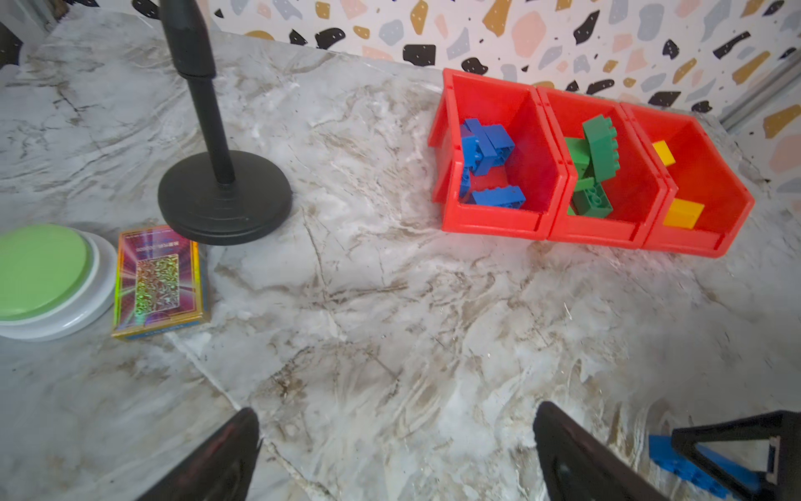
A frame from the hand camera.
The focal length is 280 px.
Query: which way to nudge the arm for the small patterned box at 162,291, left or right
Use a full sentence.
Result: Horizontally, the small patterned box at 162,291 is offset from the gripper to the left.
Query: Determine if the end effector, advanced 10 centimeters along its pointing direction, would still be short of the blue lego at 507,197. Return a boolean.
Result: true
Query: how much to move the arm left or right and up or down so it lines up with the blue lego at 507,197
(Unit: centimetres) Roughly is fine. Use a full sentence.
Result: For a straight-on approach to the blue lego at 507,197, shift the end effector 13 centimeters to the right and 1 centimeter up.
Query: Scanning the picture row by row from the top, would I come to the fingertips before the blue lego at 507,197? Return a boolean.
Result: False.
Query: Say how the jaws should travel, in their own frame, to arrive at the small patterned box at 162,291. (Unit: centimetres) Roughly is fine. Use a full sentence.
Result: The gripper should go 18 centimeters to the left, 3 centimeters down and 13 centimeters forward.
